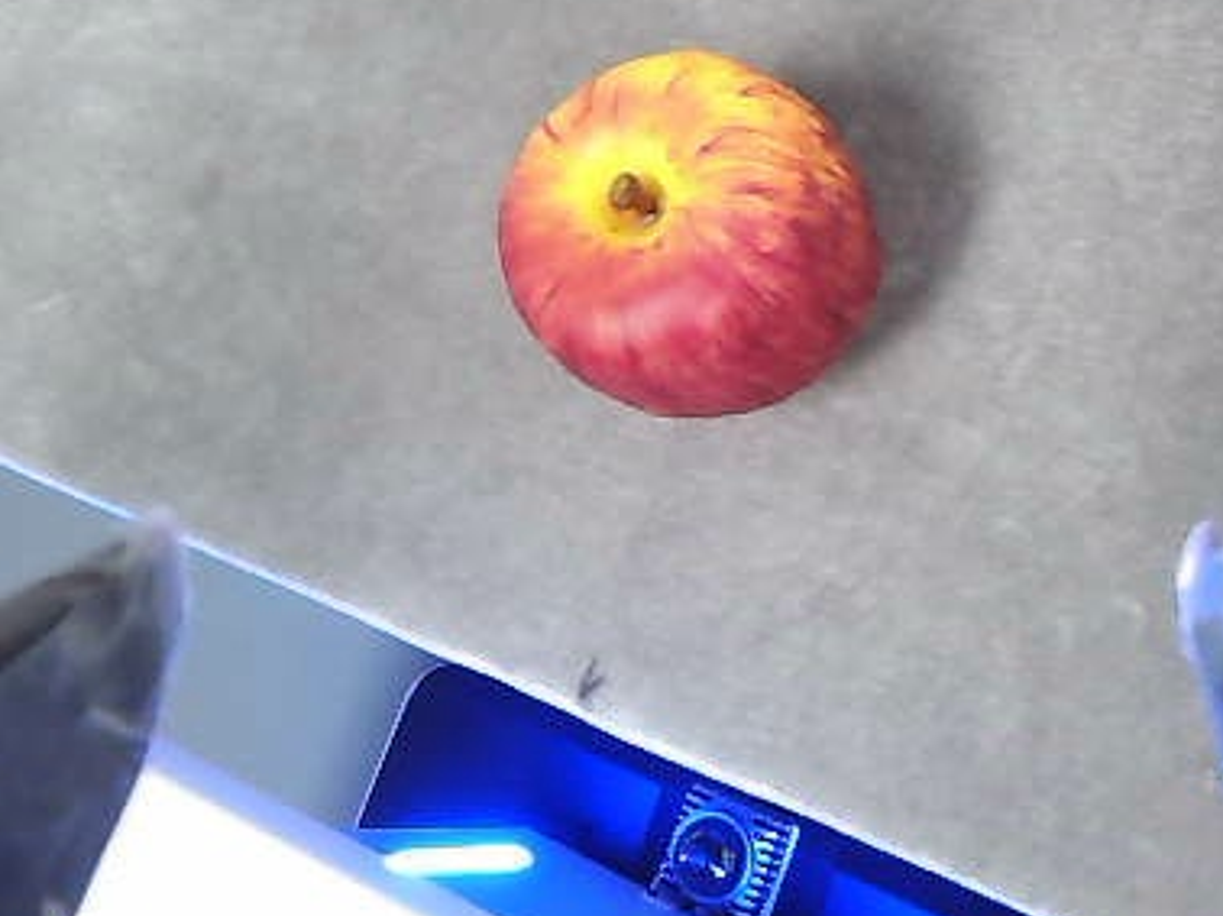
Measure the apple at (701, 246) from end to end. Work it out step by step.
Actual size ≈ 7.2 cm
Endpoints: (561, 106), (824, 369)
Size in the image = sqrt((824 - 561)^2 + (369 - 106)^2) = 372 px
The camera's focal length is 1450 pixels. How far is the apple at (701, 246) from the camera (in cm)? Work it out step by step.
Distance = focal length * actual size / size in the image = 1450 * 7.2 / 372 = 28.1 cm
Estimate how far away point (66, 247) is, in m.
0.40
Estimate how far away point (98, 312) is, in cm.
38.6
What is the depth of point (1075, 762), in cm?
28.1
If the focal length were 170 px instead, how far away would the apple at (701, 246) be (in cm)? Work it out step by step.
Distance = focal length * actual size / size in the image = 170 * 7.2 / 372 = 3.3 cm
